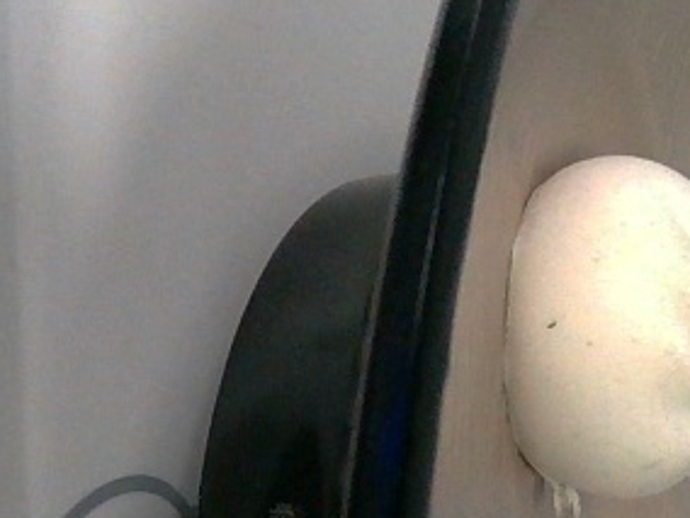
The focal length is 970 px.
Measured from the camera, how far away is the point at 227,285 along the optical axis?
0.146m

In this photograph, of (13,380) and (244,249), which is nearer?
(13,380)

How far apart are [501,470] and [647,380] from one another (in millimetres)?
27

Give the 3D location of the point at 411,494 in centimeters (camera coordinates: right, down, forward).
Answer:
(0.4, 1.6, 6.6)

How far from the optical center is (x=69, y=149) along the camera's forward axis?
0.386 feet

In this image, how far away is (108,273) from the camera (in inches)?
4.81

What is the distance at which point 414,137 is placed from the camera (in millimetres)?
69

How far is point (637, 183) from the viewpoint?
0.496 feet

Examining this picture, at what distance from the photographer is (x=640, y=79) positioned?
0.188 m

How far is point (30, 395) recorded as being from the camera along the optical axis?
108 millimetres

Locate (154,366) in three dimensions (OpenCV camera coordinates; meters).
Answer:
(-0.026, 0.015, 0.129)

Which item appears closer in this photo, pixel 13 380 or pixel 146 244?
pixel 13 380

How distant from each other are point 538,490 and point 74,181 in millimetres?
98

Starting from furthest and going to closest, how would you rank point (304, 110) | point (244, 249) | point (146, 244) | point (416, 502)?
1. point (304, 110)
2. point (244, 249)
3. point (146, 244)
4. point (416, 502)

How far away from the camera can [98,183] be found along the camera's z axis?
0.401ft

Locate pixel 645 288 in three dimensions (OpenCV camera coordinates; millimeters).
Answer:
(42, 4, 142)

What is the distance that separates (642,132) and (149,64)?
0.346 feet

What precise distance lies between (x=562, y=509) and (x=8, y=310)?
11.3 cm

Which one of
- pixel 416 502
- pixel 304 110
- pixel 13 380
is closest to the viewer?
pixel 416 502

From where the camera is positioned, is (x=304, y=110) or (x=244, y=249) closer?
(x=244, y=249)

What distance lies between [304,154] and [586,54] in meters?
0.048

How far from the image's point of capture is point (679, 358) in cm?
14.1

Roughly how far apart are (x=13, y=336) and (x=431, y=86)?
0.060 meters
